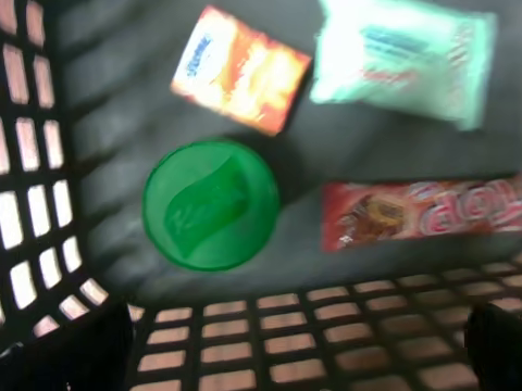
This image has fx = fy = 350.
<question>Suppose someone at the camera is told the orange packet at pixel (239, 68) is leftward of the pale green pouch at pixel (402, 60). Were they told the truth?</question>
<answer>Yes</answer>
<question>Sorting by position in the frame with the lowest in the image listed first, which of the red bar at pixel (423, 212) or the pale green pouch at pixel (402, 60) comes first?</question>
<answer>The red bar</answer>
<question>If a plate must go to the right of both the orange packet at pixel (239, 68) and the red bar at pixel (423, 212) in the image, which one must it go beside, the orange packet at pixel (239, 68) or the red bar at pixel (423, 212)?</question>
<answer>The red bar</answer>
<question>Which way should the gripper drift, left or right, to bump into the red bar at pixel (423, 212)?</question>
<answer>Right</answer>
